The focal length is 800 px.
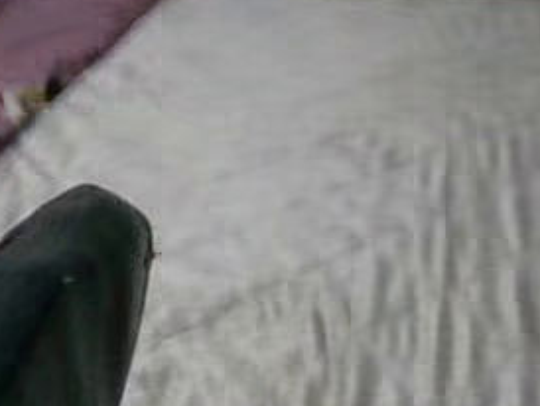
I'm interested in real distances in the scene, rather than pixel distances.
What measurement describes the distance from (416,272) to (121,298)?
648 mm

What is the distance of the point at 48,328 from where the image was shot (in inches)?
2.83

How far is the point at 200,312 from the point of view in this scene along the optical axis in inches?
27.37

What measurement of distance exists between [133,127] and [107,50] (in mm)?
242

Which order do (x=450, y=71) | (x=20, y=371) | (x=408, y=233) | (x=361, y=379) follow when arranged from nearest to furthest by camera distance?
1. (x=20, y=371)
2. (x=361, y=379)
3. (x=408, y=233)
4. (x=450, y=71)

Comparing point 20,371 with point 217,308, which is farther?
point 217,308

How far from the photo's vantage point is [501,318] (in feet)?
2.171

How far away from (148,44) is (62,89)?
174 mm

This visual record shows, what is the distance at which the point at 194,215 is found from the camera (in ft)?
2.696

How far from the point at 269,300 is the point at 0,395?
2.107 feet

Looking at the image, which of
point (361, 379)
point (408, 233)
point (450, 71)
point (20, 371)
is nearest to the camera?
point (20, 371)

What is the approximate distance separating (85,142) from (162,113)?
0.345ft

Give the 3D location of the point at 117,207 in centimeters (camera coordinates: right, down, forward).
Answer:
(-1.7, 0.1, 9.4)

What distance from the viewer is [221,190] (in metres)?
0.857

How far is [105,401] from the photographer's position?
0.089m

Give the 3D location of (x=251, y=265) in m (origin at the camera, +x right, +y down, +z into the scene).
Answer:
(-0.016, 0.057, 0.745)

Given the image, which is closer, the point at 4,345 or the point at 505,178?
the point at 4,345

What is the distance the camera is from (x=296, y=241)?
0.773 m

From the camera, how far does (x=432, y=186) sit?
0.838 metres

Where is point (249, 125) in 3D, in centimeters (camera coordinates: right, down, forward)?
(-2.3, -9.3, 97.8)

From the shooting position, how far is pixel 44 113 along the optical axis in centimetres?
103.5

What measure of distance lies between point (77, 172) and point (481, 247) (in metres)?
0.447

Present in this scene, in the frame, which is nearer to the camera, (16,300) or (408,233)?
(16,300)
